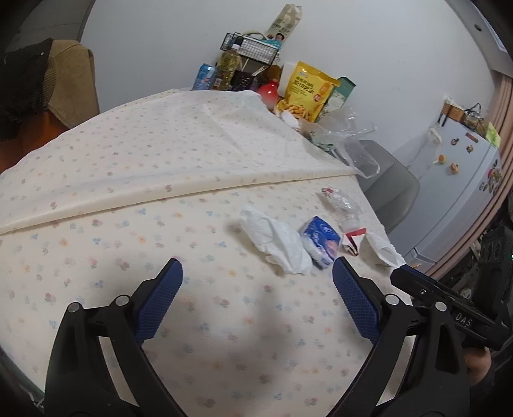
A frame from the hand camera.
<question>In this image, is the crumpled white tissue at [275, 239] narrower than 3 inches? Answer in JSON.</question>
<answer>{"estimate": true}</answer>
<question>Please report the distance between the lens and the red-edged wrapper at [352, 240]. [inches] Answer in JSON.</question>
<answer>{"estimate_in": 11.7}</answer>
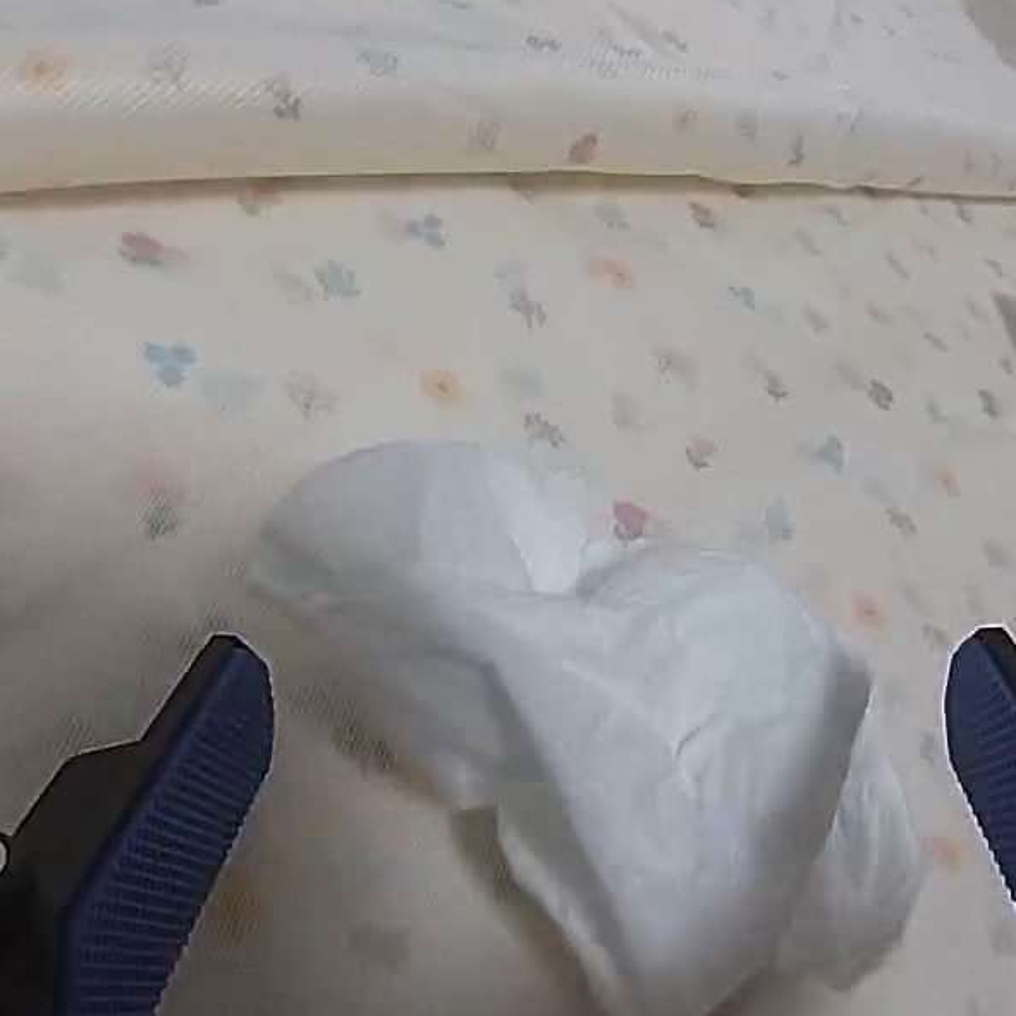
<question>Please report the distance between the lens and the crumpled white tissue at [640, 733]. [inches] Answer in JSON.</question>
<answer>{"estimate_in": 4.5}</answer>
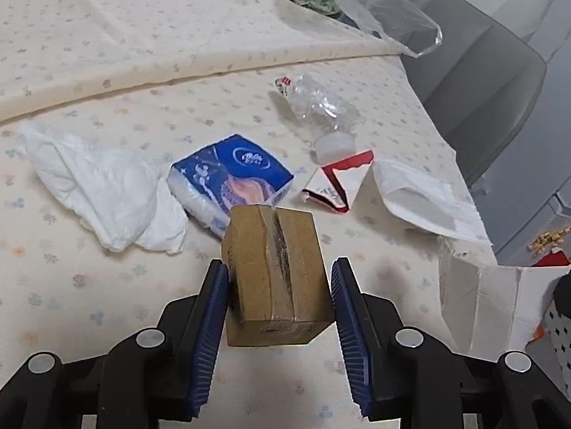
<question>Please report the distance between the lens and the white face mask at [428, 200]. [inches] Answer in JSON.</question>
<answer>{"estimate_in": 9.3}</answer>
